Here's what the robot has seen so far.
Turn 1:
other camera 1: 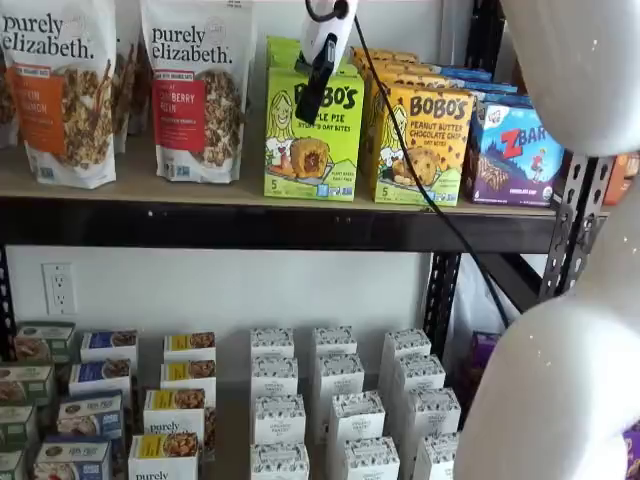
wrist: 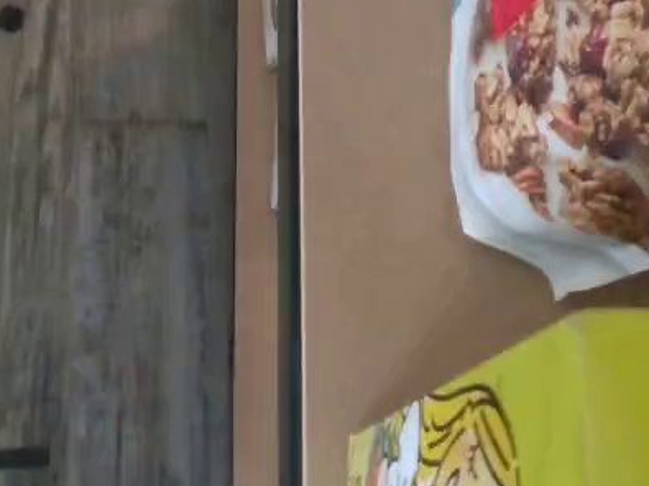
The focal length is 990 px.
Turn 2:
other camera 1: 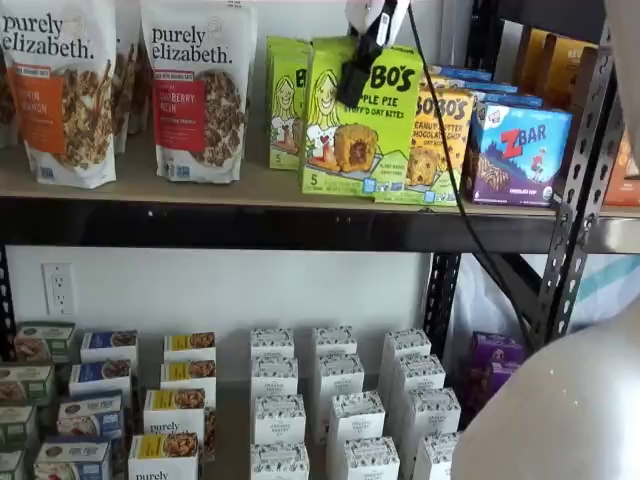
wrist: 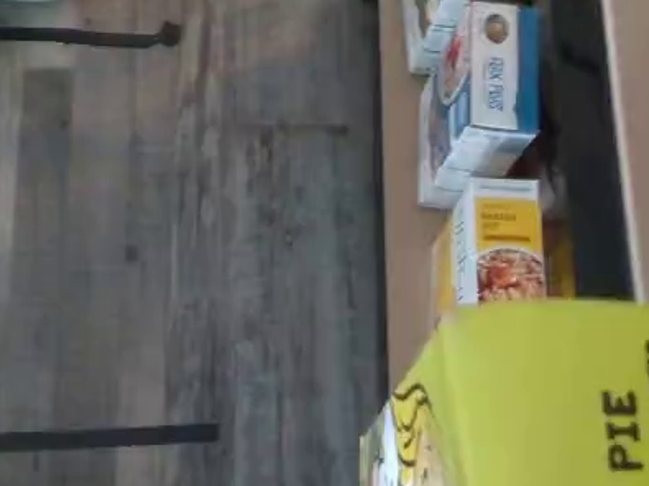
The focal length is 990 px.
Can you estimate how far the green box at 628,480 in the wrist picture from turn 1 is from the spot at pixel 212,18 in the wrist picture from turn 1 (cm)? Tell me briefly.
About 105.9cm, straight-line.

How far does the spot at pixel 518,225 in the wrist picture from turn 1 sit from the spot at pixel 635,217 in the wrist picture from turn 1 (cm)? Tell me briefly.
roughly 3.9cm

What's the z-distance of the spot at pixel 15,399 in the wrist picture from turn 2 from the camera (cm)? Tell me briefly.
About 103.1cm.

